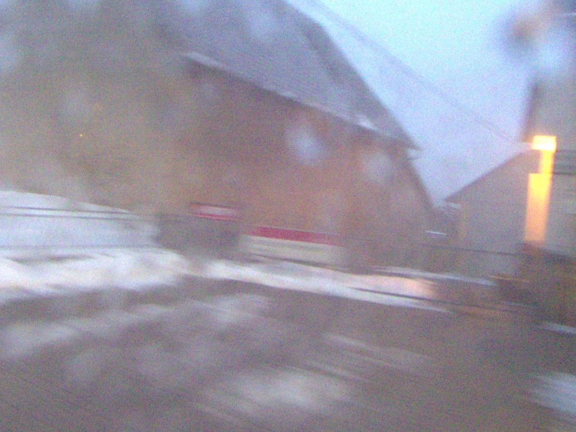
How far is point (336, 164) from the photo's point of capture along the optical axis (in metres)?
9.04

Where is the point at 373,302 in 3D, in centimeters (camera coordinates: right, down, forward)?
(140, 136, 865)

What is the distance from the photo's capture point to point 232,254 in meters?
11.5

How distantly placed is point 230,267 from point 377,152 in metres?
10.6

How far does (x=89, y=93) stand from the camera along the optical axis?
12.2 m

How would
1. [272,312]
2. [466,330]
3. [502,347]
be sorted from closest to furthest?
1. [502,347]
2. [466,330]
3. [272,312]

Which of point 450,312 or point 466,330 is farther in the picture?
point 450,312

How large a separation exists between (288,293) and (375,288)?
69.3 inches

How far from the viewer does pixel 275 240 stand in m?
9.33

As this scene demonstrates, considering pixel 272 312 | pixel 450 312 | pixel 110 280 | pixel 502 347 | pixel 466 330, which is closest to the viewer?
pixel 502 347

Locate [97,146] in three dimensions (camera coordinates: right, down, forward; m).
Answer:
(-4.52, -1.57, 12.13)

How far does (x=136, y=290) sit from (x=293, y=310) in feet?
9.04

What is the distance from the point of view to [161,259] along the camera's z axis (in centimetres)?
890

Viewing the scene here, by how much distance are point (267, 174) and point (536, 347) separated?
16.4 feet

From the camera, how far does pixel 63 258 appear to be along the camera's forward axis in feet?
25.2

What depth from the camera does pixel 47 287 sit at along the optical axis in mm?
6972

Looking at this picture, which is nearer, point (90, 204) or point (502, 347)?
point (502, 347)

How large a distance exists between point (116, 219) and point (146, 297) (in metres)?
3.80

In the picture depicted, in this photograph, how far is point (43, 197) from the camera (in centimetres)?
1320

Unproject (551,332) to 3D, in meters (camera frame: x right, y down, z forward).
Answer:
(3.82, 1.63, 7.80)

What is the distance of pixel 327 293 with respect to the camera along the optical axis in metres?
8.92

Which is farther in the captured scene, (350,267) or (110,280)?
(350,267)

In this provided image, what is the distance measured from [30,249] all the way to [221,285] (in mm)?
3107
